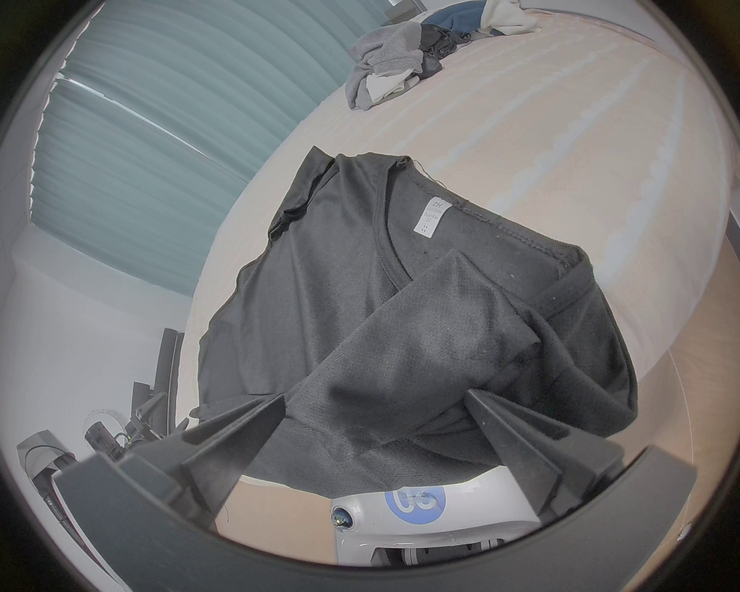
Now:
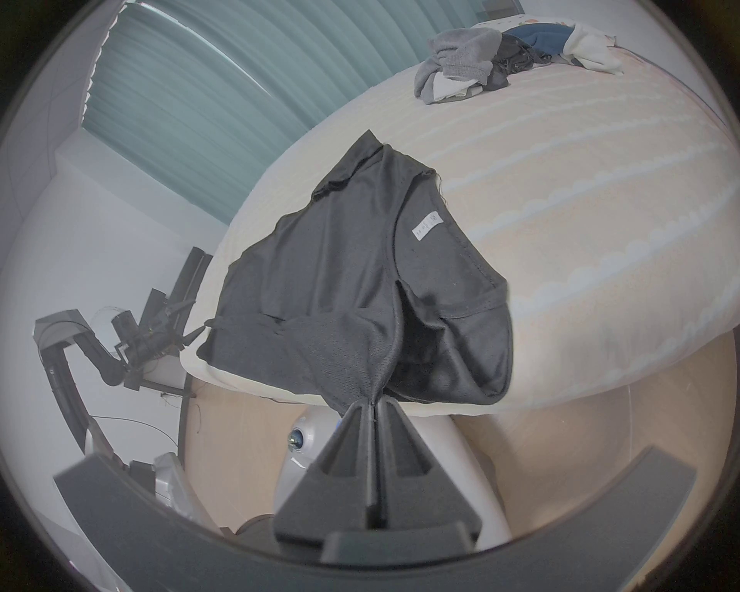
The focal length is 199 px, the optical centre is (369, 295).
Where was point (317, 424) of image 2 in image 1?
[360, 498]
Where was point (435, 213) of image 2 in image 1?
[436, 199]
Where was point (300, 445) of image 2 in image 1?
[349, 524]
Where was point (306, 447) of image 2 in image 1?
[358, 522]
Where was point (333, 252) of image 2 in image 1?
[316, 290]
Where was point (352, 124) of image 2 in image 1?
[292, 156]
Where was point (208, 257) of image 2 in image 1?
[181, 335]
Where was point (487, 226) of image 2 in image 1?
[509, 194]
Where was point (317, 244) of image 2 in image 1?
[290, 288]
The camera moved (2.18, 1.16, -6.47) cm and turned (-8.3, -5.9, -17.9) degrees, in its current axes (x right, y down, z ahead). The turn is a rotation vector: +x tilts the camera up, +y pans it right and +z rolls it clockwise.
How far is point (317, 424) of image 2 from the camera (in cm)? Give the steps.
Same point in image 1: (360, 498)
Lens distortion: too large to triangulate
Estimated depth ≈ 36.1 cm
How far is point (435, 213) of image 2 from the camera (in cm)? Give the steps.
Same point in image 1: (436, 199)
Lens distortion: too large to triangulate
Estimated depth ≈ 18.8 cm
